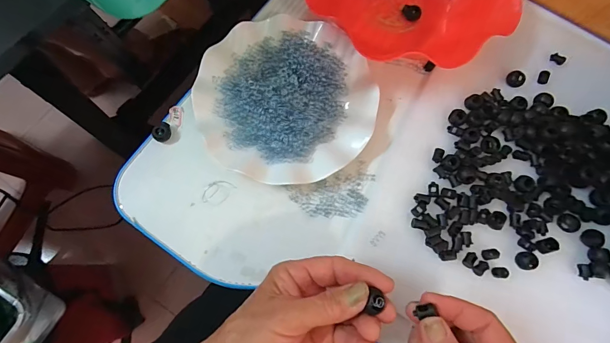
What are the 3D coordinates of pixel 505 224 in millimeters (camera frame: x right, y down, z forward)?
(190, 50, 344)

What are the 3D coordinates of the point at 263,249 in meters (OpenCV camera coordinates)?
(-0.041, 0.074, 0.330)

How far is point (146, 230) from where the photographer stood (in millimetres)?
324

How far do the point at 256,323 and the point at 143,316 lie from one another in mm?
819

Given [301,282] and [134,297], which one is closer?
[301,282]

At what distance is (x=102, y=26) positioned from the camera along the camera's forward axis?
404 mm

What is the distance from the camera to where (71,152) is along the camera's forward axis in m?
0.984

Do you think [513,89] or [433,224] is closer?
[433,224]

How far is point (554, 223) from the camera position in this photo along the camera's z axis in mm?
352

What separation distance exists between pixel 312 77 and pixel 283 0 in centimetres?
12.4

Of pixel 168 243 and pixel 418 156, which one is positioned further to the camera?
pixel 418 156

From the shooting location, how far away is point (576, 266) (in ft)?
1.128

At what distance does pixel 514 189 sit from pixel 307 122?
0.215 metres

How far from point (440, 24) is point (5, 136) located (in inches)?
35.20

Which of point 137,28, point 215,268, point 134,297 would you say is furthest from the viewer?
point 137,28

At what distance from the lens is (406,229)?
0.340 metres

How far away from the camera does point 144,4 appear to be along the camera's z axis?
0.247 metres

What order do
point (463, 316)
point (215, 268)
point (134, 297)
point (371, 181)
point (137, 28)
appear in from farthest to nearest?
1. point (137, 28)
2. point (134, 297)
3. point (371, 181)
4. point (215, 268)
5. point (463, 316)

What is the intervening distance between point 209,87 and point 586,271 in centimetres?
40.1

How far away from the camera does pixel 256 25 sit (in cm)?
36.7

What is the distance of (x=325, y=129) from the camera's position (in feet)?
1.152

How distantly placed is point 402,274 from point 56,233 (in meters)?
0.989

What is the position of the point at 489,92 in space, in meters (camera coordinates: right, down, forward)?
(0.197, -0.086, 0.380)
